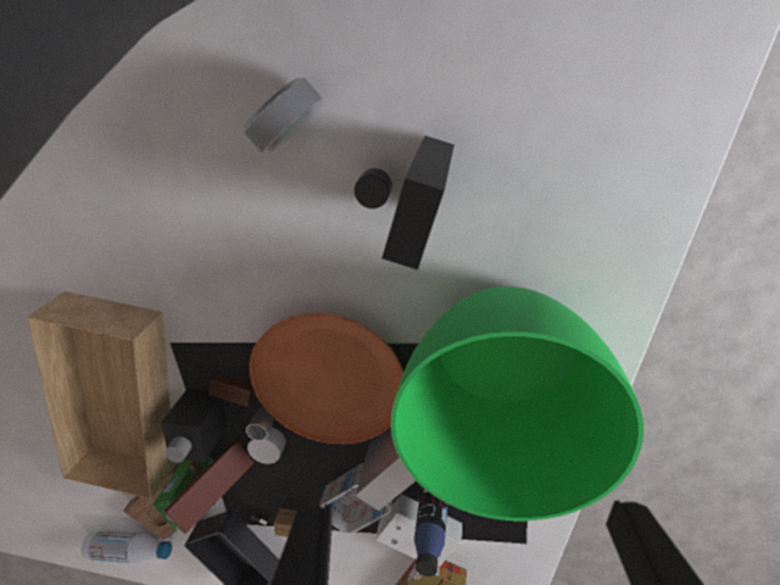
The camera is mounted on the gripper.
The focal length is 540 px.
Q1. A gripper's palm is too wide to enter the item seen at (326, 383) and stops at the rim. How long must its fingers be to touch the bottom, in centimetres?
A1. 2

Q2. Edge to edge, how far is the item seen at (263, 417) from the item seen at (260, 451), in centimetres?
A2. 1

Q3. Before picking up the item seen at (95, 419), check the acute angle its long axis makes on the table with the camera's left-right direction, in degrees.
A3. 82

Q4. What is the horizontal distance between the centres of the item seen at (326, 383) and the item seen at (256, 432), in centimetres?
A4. 14

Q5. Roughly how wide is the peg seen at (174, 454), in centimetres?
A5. 3

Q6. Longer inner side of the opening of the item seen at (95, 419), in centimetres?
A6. 30

